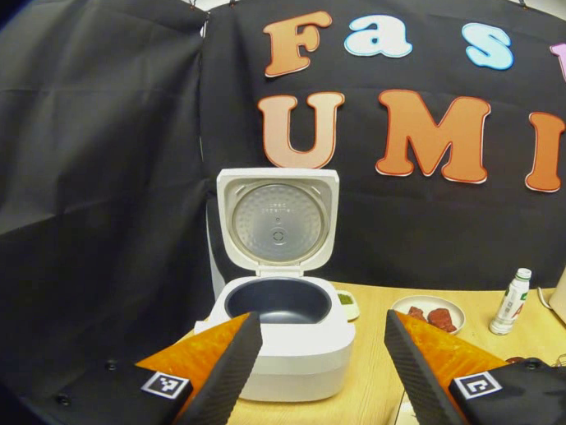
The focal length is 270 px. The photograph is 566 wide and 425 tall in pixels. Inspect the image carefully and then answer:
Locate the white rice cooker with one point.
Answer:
[288, 331]

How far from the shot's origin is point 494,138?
559 millimetres

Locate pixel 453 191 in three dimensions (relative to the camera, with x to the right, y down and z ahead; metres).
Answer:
(0.502, -0.070, 0.660)

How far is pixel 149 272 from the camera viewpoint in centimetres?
83.3

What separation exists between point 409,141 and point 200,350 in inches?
31.18

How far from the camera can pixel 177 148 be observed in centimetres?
93.1

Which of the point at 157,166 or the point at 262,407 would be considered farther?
the point at 157,166

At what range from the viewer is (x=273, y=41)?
841 mm

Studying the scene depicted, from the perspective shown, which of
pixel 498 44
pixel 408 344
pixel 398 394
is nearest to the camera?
pixel 408 344

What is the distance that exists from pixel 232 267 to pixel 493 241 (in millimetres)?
1051

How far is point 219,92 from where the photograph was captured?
0.984 meters

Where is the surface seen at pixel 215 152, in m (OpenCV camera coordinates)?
(-0.289, -0.283, 1.057)

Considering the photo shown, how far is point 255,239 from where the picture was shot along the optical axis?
0.567m

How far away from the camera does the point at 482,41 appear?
483mm

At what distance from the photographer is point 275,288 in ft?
1.860

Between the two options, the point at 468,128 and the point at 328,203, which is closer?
the point at 328,203

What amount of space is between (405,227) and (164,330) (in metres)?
1.006

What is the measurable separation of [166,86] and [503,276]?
1419 millimetres
